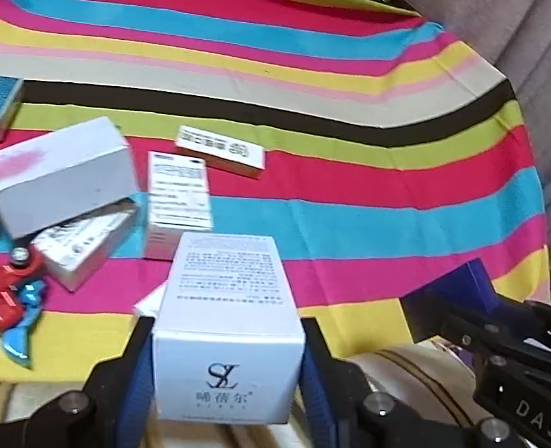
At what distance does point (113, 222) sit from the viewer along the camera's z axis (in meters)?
0.24

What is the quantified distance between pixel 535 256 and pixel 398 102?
30.8 centimetres

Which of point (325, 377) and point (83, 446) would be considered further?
point (325, 377)

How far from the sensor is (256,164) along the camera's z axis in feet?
1.14

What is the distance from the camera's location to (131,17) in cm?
49.0

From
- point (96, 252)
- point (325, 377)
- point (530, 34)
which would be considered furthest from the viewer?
point (530, 34)

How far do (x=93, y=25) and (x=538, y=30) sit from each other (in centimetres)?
76.9

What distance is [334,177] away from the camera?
1.346 ft

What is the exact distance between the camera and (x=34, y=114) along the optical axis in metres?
0.30

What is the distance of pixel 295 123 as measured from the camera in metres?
0.45

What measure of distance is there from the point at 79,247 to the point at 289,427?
0.501ft

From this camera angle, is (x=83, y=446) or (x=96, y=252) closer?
(x=83, y=446)

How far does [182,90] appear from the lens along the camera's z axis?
41.3 centimetres

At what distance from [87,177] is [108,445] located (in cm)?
18.0

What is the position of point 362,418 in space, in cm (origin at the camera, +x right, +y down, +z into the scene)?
(1.9, 4.1, 7.6)

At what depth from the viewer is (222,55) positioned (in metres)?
0.51

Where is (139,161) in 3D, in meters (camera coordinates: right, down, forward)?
(-0.111, -0.052, 0.316)

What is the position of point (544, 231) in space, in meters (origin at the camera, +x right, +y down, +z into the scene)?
(0.341, 0.009, 0.424)

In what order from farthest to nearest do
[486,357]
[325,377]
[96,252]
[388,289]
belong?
[388,289] > [96,252] > [486,357] > [325,377]

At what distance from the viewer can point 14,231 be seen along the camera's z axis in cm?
19.9

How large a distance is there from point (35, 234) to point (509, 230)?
1.593ft

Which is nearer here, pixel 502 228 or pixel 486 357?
pixel 486 357

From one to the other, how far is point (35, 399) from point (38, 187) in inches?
4.62
